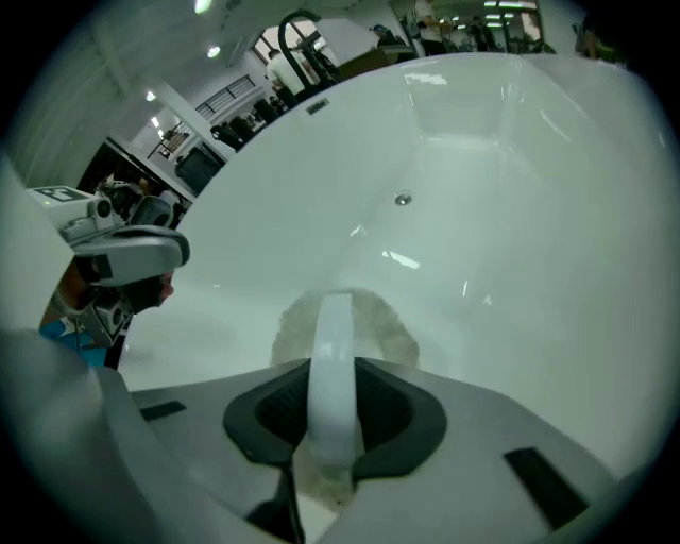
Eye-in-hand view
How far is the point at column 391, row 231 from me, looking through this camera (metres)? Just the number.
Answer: 0.536
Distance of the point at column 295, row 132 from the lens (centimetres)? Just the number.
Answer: 38.8
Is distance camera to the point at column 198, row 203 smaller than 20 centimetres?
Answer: no
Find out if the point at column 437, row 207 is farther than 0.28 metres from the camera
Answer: yes
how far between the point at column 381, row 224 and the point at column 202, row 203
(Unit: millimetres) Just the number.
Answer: 568
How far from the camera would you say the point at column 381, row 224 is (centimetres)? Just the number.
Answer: 56.9
